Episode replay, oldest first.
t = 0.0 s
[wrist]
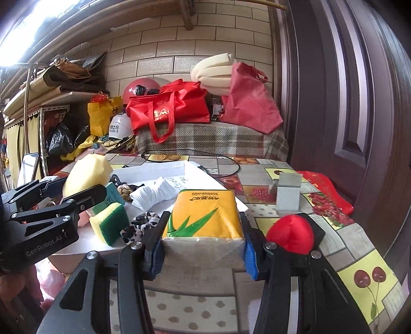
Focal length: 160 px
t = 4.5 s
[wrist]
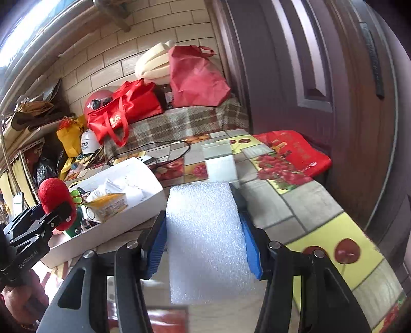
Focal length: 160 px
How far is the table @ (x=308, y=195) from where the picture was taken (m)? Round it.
Approx. 0.21 m.
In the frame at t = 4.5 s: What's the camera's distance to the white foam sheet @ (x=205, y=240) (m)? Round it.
Approx. 0.10 m.
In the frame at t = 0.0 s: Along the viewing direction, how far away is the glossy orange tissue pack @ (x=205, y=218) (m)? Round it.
Approx. 0.10 m.
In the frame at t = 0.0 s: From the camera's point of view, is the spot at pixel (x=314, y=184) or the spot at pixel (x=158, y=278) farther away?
The spot at pixel (x=314, y=184).
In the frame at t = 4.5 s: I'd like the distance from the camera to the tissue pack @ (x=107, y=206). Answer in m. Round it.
Approx. 0.21 m.
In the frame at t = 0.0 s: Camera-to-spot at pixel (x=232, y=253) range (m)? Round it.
Approx. 0.09 m.
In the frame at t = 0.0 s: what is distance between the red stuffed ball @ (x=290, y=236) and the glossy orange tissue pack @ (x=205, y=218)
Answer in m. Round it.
Approx. 0.13 m.
